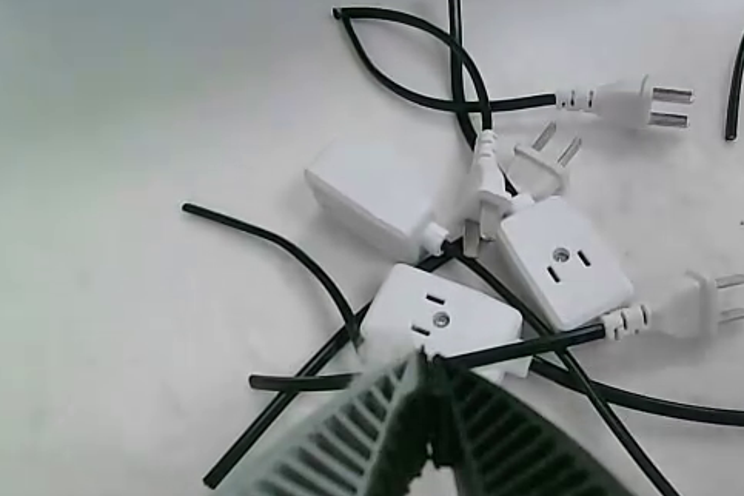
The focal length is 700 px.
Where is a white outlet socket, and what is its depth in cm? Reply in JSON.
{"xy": [425, 311], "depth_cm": 21.6}
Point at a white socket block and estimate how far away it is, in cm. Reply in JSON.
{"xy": [555, 250], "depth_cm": 21.9}
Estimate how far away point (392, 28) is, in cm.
27.8
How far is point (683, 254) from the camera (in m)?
0.23
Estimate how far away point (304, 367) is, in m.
0.22
